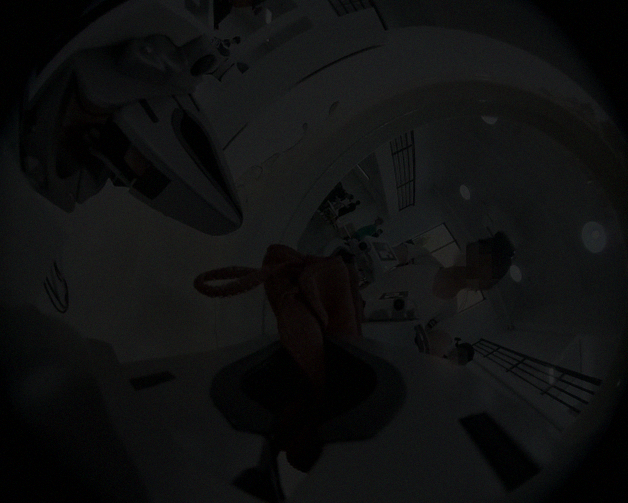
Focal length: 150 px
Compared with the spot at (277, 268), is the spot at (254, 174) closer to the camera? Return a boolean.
false
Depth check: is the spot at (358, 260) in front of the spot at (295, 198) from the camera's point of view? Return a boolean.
false
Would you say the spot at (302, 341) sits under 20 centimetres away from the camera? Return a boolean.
true
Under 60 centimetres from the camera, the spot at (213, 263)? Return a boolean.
true
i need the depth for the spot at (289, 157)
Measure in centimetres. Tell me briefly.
The spot at (289, 157) lies at roughly 18.7 centimetres from the camera.
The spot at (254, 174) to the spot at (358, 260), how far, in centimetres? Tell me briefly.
The real-world distance between the spot at (254, 174) and the spot at (358, 260) is approximately 26.2 centimetres.
